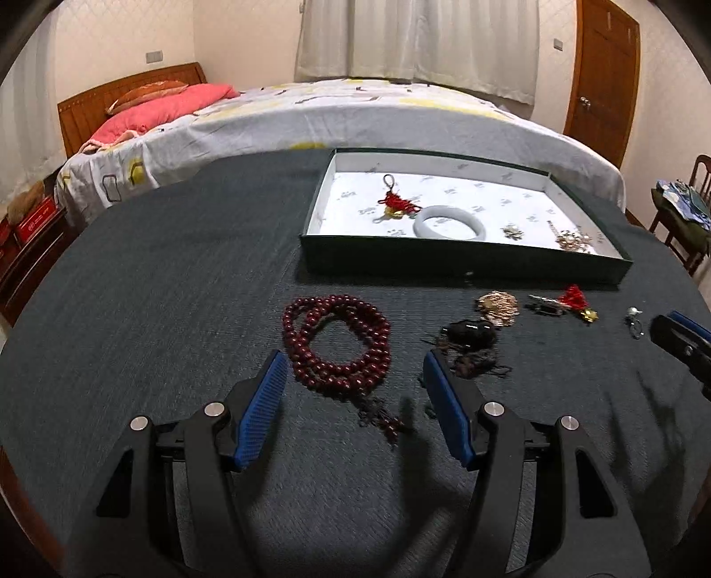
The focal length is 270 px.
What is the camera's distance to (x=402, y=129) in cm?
48.5

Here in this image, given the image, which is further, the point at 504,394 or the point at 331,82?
the point at 331,82

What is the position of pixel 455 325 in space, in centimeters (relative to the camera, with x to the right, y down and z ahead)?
(6.1, 2.3, 15.9)

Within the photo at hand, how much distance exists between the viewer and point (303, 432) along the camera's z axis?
123mm

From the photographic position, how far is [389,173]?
34.2 cm

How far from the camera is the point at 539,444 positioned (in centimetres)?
6.0

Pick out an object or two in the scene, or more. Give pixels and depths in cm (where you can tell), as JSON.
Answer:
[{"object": "white bangle", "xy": [449, 222]}, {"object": "dark red bead string", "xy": [338, 343]}, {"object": "red knot charm", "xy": [396, 202], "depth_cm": 25.2}, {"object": "bed", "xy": [356, 116], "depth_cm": 48.4}, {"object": "dark green tray", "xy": [462, 262], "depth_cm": 18.8}]

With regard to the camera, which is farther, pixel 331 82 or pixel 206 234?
pixel 331 82

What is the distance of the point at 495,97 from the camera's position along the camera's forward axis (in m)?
1.39

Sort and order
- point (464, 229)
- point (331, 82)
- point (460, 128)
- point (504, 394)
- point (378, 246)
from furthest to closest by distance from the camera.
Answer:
point (331, 82) > point (460, 128) > point (464, 229) > point (378, 246) > point (504, 394)

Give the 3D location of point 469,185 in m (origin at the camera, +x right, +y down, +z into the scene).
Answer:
(0.151, -0.136, 0.326)

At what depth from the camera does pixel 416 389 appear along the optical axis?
0.14 metres

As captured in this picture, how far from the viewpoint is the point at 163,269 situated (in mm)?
214

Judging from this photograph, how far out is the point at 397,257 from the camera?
0.19 meters

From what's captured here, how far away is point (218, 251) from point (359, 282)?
0.446 feet

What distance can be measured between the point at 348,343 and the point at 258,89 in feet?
6.66

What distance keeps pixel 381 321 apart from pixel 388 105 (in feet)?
1.65

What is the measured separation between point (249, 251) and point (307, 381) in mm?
135
